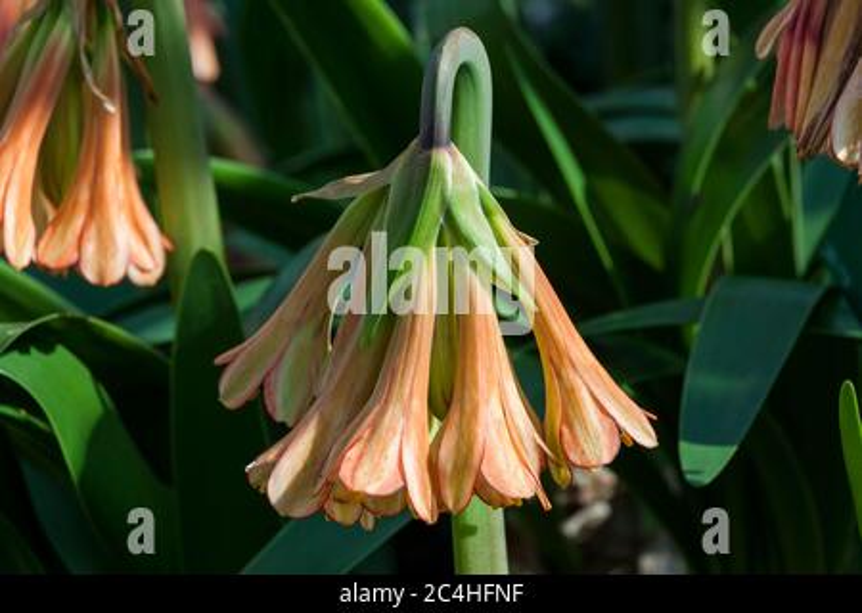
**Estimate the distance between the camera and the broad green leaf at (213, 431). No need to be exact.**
approximately 799 mm

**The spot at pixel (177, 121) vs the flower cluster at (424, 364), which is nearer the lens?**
the flower cluster at (424, 364)

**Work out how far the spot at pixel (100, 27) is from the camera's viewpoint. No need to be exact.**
approximately 748 mm

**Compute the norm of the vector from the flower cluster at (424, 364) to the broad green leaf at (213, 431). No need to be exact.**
approximately 196 mm

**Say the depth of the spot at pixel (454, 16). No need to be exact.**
approximately 918 mm

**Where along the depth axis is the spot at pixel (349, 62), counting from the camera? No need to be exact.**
approximately 866 mm

